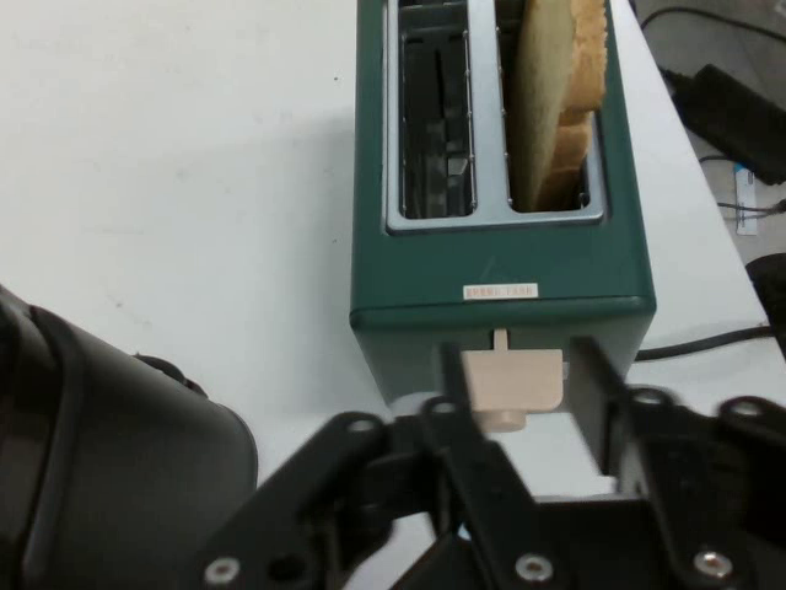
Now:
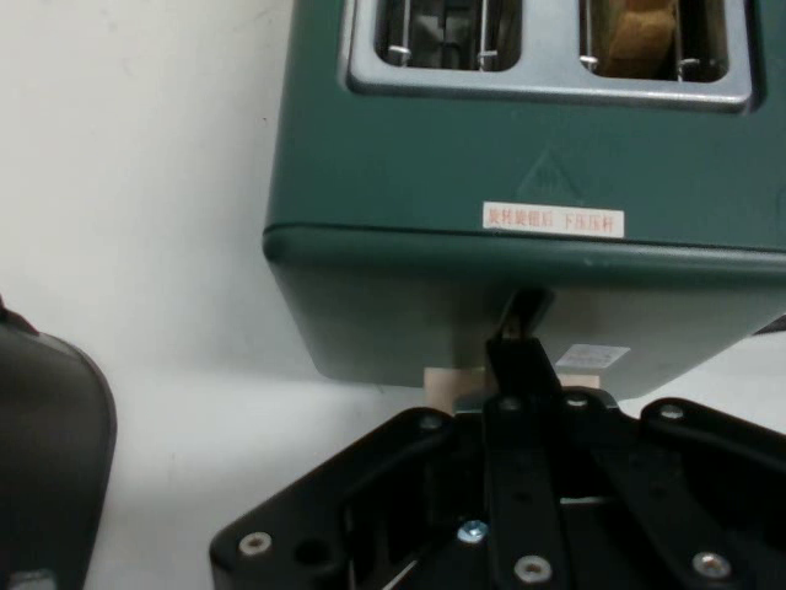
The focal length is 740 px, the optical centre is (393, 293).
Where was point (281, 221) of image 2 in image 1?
[359, 307]
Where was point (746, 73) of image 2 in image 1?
[600, 201]
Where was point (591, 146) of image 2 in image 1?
[518, 251]
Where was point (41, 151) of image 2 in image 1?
[188, 280]
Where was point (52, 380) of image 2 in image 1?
[221, 424]
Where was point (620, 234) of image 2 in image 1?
[536, 295]
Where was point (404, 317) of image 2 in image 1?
[433, 356]
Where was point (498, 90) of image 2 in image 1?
[465, 226]
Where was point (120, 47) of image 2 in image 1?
[234, 204]
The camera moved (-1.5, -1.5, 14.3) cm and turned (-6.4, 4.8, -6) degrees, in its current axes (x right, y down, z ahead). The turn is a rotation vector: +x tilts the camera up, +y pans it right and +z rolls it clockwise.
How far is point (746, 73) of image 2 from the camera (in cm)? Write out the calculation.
Same point in image 1: (600, 201)
Lens distortion: small
With the camera's turn undone = (600, 201) rotated by (6.4, -4.8, 6) degrees = (550, 138)
Parallax in x = 550 - 746 = -196 px
Pixels from centre = 550 - 393 = 157 px
Depth = (focal length * move right - pixels from centre * move ahead) / parallax = (740 * (-1.5) - 157 * 14.3) / (-196) = (-1110 - 2245.1) / (-196) = -3355.1 / (-196) = 17.1 cm
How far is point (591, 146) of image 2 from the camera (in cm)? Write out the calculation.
Same point in image 1: (518, 251)
Lens distortion: small
With the camera's turn undone = (518, 251) rotated by (6.4, -4.8, 6) degrees = (464, 178)
Parallax in x = 464 - 591 = -127 px
Pixels from centre = 464 - 393 = 71 px
Depth = (focal length * move right - pixels from centre * move ahead) / parallax = (740 * (-1.5) - 71 * 14.3) / (-127) = (-1110 - 1015.3) / (-127) = -2125.3 / (-127) = 16.7 cm
